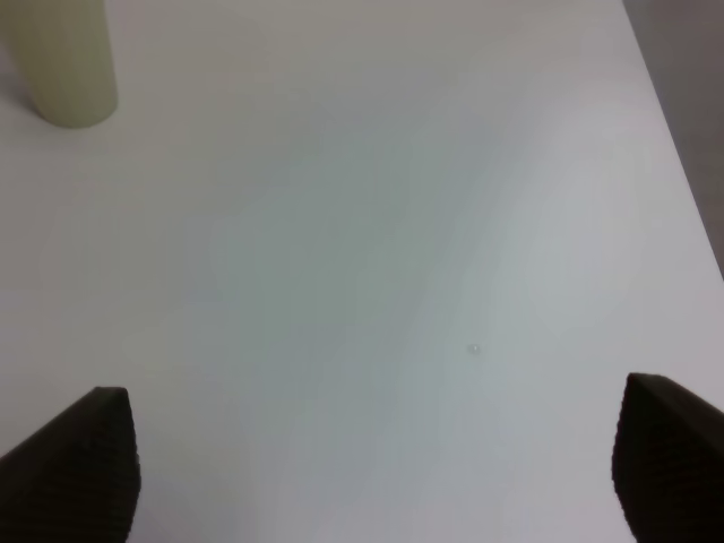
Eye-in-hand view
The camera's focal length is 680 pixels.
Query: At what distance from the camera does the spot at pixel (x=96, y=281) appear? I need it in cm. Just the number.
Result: 41.1
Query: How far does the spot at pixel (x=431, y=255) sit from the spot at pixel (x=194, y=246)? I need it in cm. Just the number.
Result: 15.4
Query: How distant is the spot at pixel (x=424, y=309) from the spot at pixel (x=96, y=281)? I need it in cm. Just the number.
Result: 19.9
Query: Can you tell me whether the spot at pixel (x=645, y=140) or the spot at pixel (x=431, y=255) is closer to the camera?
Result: spot at pixel (x=431, y=255)
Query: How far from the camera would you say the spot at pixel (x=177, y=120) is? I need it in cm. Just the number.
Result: 49.7
